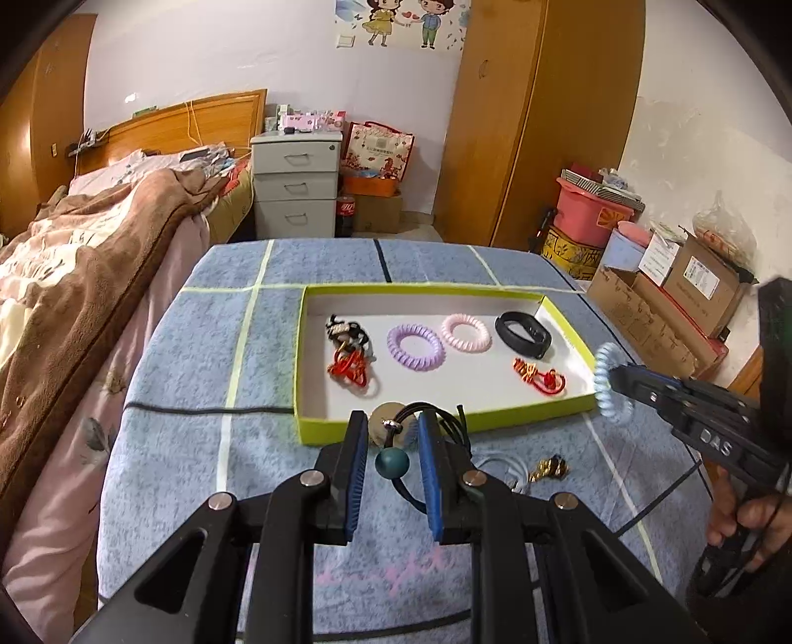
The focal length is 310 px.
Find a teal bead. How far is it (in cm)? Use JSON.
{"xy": [391, 461], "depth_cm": 10.7}
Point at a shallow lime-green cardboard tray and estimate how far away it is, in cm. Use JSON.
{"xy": [312, 430], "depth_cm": 18.3}
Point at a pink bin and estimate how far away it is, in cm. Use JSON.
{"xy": [587, 218], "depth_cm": 88.4}
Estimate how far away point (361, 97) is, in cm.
128.7
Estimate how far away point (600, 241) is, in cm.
93.4
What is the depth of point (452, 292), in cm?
31.7
